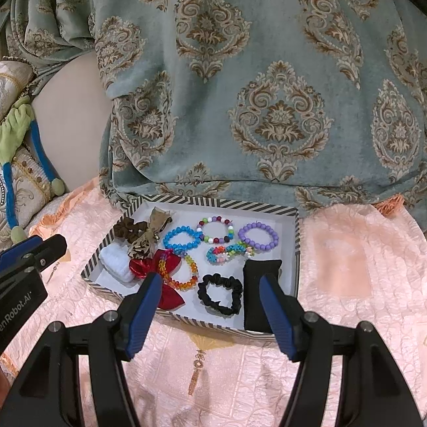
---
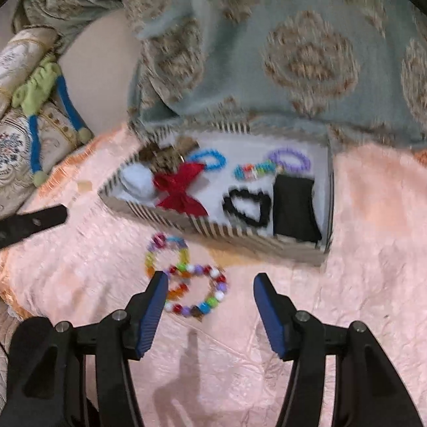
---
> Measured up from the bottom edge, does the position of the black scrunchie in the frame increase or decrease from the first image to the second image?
Increase.
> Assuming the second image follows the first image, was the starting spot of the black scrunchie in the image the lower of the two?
Yes.
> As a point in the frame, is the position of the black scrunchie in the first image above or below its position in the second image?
Below.
